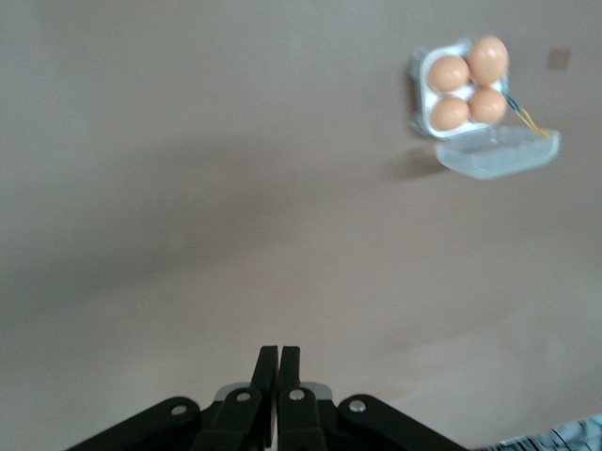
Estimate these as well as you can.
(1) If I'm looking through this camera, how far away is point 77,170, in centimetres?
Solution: about 42.8 cm
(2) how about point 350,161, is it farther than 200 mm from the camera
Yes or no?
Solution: yes
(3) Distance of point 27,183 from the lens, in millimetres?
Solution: about 426 mm
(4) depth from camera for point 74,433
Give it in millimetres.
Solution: about 582 mm
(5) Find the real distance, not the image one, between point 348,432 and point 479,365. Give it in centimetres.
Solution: about 65.7 cm
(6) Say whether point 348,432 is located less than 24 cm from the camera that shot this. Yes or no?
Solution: yes
